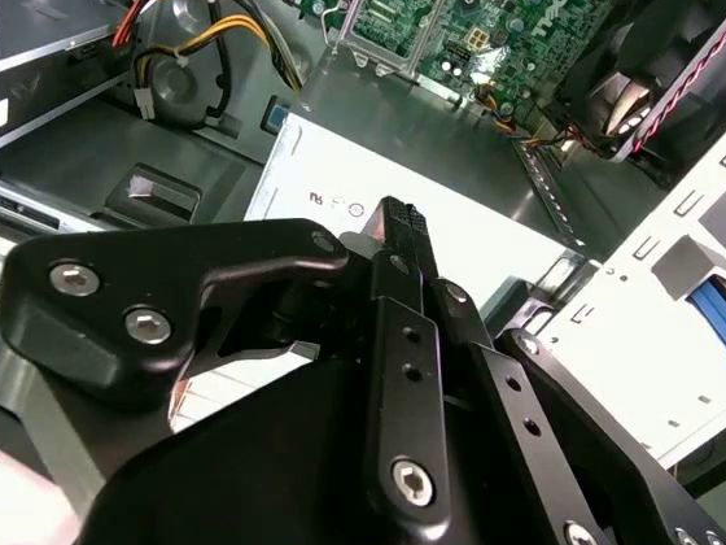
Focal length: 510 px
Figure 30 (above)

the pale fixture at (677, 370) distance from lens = 0.466 metres.
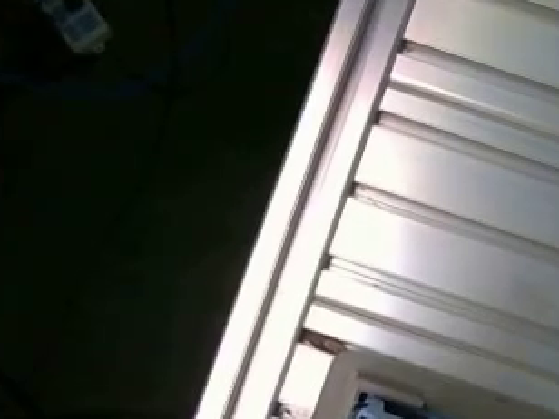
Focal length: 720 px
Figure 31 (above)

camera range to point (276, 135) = 1.253 metres.
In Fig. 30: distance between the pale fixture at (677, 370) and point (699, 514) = 0.449 metres.
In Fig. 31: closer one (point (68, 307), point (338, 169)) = Point (338, 169).
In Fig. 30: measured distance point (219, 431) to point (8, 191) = 0.197 metres.
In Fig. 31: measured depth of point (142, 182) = 1.275 metres.
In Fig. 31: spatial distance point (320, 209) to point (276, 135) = 0.888 metres.
